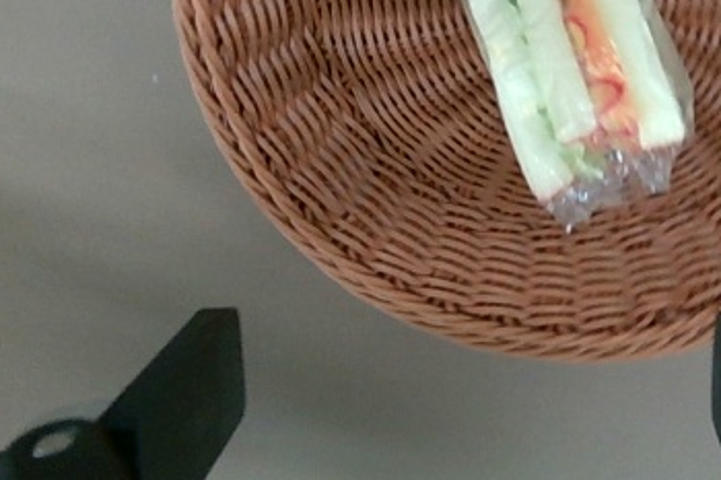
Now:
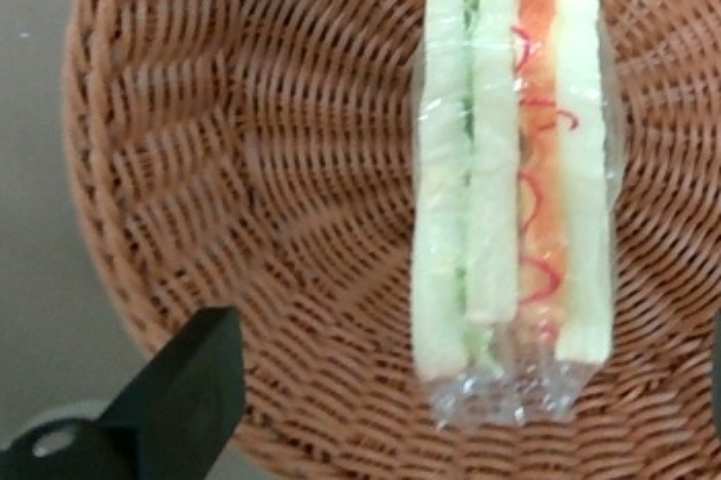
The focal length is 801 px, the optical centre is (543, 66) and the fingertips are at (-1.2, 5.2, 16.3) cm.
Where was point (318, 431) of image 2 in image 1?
[502, 304]
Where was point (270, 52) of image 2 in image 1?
[345, 14]
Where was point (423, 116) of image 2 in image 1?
[472, 3]
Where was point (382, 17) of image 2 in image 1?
out of view
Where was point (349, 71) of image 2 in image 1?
[413, 4]
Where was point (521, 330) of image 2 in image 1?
[605, 136]
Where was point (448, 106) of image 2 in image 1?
out of view
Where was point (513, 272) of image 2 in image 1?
[584, 93]
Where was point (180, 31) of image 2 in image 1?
[267, 23]
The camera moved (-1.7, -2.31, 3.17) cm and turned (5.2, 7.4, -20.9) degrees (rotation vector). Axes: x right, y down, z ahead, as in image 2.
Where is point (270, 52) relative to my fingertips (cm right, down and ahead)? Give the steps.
Same point in image 1: (345, 14)
Lens distortion: small
Corrected for the turn = (345, 14) rotated by (-5.2, -7.4, 20.9) degrees = (255, -4)
Disparity in y = -4 - 52 = -56 px
Pixels from centre = -4 - 66 = -70 px
Depth = (focal length * move down - pixels from centre * move ahead) / disparity = (801 * (-2.31) - (-70) * 3.17) / (-56) = (-1850.31 - (-221.9)) / (-56) = -1628.41 / (-56) = 29.1 cm
Right of the camera = (x - centre x) * depth / focal length = (270 - 543) * 29.1 / 801 = -9.9 cm
Down from the camera = (y - centre y) * depth / focal length = (52 - 66) * 29.1 / 801 = -0.5 cm
From the fingertips = (right, down, depth) - fingertips = (-9.9, -0.5, 29.1) - (-1.2, 5.2, 16.3) = (-8.7, -5.7, 12.8) cm
Between the fingers? no
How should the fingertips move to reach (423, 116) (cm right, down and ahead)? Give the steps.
Same point in image 1: (472, 3)
Lens distortion: small
Corrected for the turn = (472, 3) rotated by (-5.2, -7.4, 20.9) degrees = (383, 34)
Disparity in y = 34 - 116 = -82 px
Pixels from centre = 34 - 66 = -32 px
Depth = (focal length * move down - pixels from centre * move ahead) / disparity = (801 * (-2.31) - (-32) * 3.17) / (-82) = (-1850.31 - (-101.44)) / (-82) = -1748.87 / (-82) = 21.3 cm
Right of the camera = (x - centre x) * depth / focal length = (423 - 543) * 21.3 / 801 = -3.2 cm
Down from the camera = (y - centre y) * depth / focal length = (116 - 66) * 21.3 / 801 = 1.3 cm
From the fingertips = (right, down, depth) - fingertips = (-3.2, 1.3, 21.3) - (-1.2, 5.2, 16.3) = (-2.0, -3.9, 5.0) cm
Between the fingers? no
